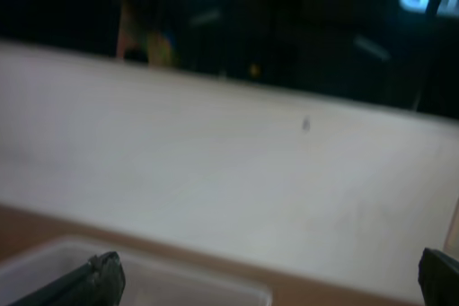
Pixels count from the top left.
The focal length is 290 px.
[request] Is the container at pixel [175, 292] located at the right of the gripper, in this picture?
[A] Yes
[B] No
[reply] [B] No
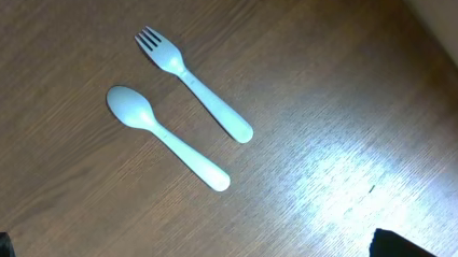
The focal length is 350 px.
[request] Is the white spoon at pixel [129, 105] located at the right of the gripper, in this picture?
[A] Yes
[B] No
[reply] [B] No
